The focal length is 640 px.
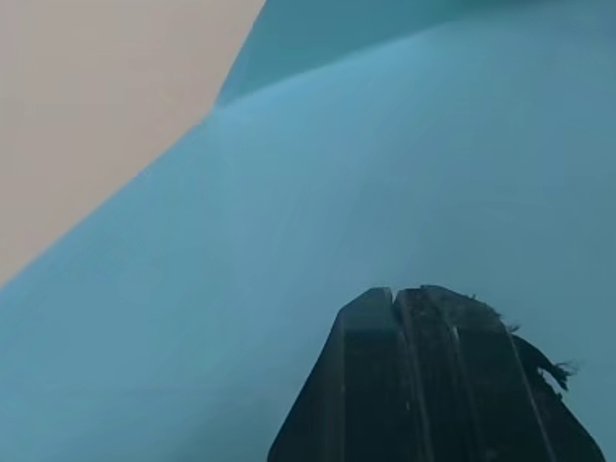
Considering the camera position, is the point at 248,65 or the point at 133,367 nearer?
the point at 133,367

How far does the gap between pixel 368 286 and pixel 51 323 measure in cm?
4.9

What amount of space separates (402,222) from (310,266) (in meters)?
0.018

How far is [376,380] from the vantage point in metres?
0.064

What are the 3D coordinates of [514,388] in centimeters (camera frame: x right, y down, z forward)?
(2.1, 1.6, 6.3)

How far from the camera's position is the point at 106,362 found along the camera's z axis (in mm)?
94

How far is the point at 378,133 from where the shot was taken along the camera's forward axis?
0.385 ft

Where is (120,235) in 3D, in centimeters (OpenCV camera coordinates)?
(-3.1, 0.1, 11.0)

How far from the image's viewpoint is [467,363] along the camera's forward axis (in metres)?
0.065

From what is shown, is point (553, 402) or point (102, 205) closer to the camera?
point (553, 402)

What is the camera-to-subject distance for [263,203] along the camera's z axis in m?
0.112

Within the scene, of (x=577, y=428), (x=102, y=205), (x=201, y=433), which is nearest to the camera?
(x=577, y=428)

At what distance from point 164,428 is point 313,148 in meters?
0.055

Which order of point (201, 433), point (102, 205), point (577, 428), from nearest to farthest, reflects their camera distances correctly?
point (577, 428), point (201, 433), point (102, 205)

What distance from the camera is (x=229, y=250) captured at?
106mm

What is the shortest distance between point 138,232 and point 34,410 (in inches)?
1.29

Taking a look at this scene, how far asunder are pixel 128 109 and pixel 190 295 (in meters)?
0.053

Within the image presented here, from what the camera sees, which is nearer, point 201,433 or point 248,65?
point 201,433

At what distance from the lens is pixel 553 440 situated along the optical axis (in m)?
0.059

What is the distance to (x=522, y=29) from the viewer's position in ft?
0.421

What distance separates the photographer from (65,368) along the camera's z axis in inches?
3.73

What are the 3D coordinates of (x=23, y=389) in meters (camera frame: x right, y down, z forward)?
(-0.041, 0.023, 0.094)

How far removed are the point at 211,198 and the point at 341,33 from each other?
0.155 feet
